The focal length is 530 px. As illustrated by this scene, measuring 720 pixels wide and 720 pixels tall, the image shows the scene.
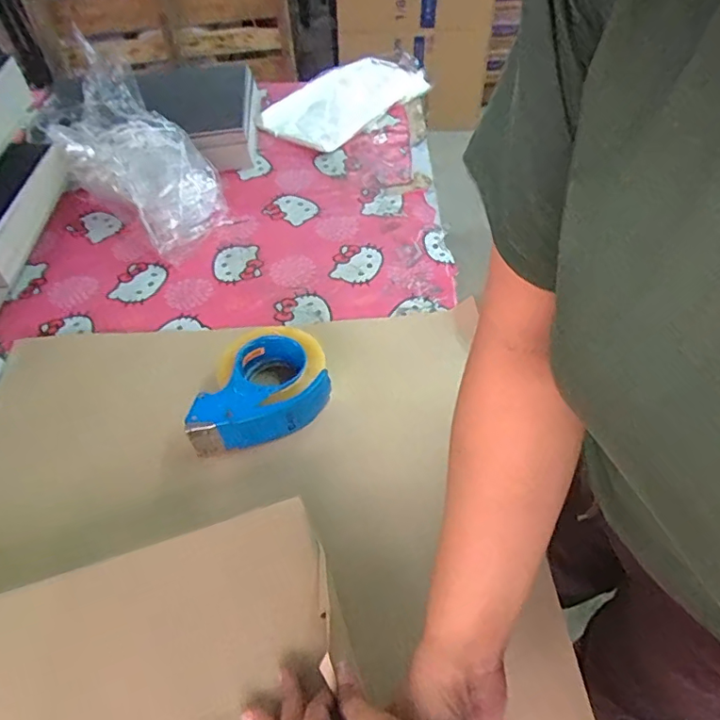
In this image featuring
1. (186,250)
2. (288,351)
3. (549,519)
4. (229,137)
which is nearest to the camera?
(549,519)

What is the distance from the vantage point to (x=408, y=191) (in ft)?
2.876

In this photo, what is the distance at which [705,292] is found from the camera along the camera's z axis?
177 millimetres

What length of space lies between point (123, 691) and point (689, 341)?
1.462ft

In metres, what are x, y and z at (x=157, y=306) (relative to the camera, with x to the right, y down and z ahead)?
(-0.279, -0.074, 0.725)

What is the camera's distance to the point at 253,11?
6.792 ft

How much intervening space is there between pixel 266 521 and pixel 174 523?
0.446ft

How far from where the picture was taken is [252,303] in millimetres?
729

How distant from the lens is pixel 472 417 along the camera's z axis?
0.358m

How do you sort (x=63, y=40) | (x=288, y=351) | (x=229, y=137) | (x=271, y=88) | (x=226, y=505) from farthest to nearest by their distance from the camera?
(x=63, y=40)
(x=271, y=88)
(x=229, y=137)
(x=288, y=351)
(x=226, y=505)

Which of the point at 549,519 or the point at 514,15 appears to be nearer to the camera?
the point at 549,519

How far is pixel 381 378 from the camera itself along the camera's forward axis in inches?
24.84

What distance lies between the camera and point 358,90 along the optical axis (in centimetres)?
104.5

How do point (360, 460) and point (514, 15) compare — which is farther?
point (514, 15)

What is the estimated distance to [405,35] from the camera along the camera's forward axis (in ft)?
6.630

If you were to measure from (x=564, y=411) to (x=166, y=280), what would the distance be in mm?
609

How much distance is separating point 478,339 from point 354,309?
38.0cm

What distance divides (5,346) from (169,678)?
19.28 inches

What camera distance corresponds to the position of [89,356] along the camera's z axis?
0.677m

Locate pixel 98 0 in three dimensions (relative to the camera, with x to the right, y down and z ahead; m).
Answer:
(-0.931, -1.279, 1.868)

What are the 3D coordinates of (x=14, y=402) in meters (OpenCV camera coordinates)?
(-0.431, 0.054, 0.656)

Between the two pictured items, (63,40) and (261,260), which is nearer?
(261,260)

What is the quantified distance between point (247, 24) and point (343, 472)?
7.020 ft
